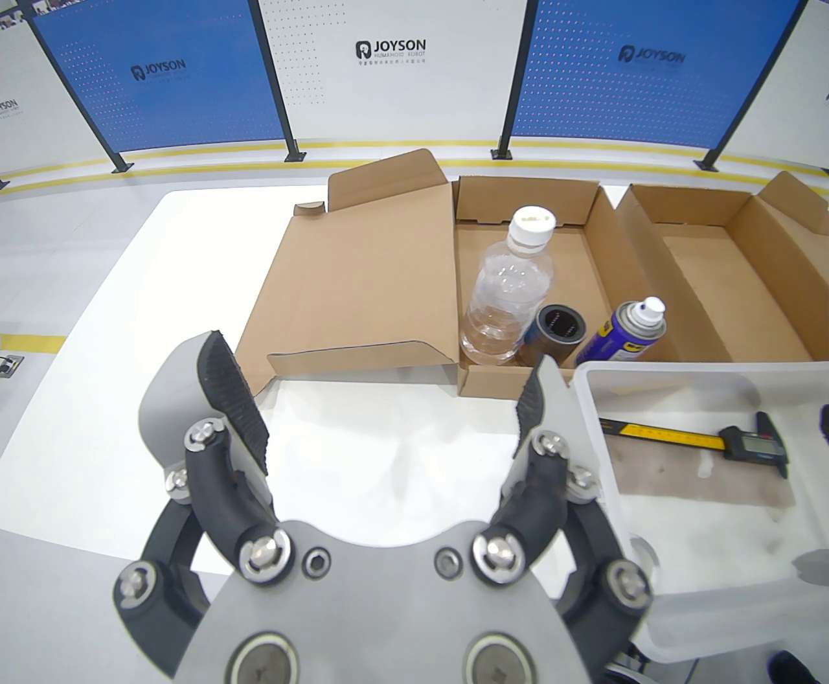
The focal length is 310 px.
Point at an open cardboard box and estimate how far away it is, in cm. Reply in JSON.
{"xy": [364, 285], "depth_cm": 39.1}
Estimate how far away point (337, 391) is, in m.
0.358
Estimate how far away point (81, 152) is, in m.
2.352
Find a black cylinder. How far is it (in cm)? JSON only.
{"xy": [560, 327], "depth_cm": 32.5}
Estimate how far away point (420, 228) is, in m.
0.417
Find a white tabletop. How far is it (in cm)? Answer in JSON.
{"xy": [131, 364], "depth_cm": 39.1}
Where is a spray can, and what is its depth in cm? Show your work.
Location: (625, 333)
Endpoints: (607, 320), (641, 355)
Apparent size = sqrt((641 - 607)^2 + (355 - 320)^2) = 49 px
True size: about 4.6 cm
Distance from the camera = focal length * true size / apparent size = 310 * 4.6 / 49 = 29.1 cm
